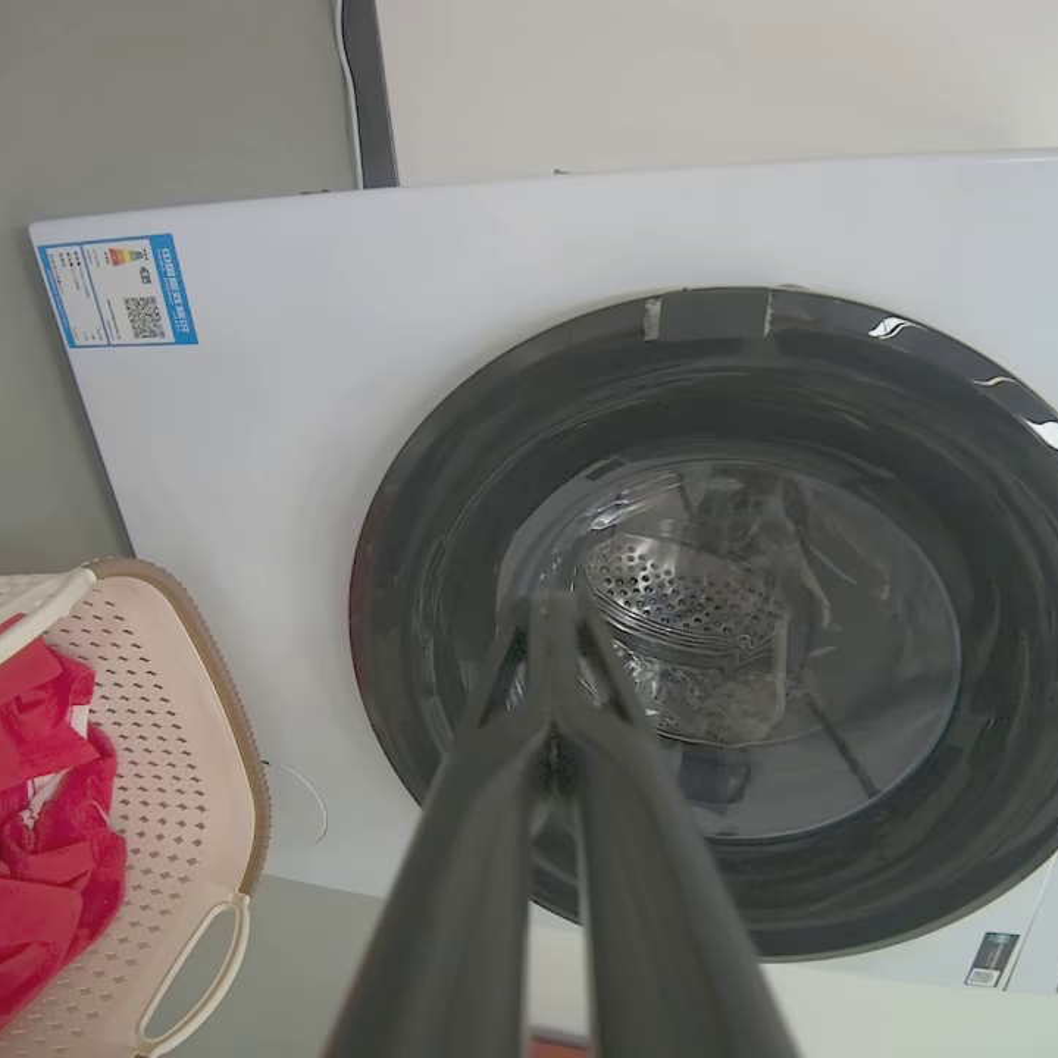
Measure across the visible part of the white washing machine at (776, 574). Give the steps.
Real size: about 52.6 cm
Opposite edges: (766, 167), (787, 959)
Size in pixels = sqrt((787 - 766)^2 + (959 - 167)^2) = 792 px
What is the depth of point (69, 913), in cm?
49.3
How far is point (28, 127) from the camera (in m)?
0.51
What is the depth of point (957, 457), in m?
0.41
